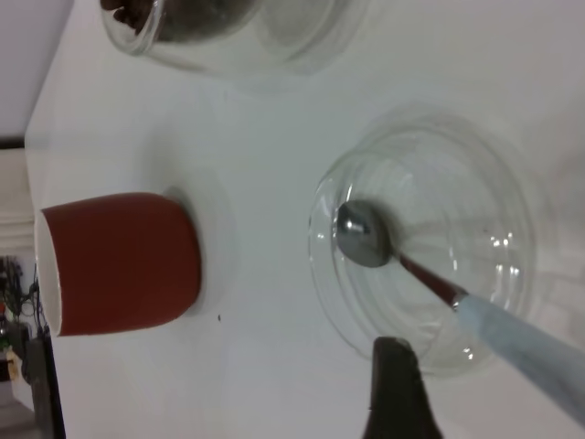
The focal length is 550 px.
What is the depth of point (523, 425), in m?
0.174
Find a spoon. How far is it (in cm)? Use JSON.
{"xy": [561, 363], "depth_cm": 15.7}
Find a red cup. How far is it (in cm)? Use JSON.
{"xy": [119, 256], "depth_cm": 33.3}
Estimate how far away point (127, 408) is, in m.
0.560
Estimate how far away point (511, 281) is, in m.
0.171
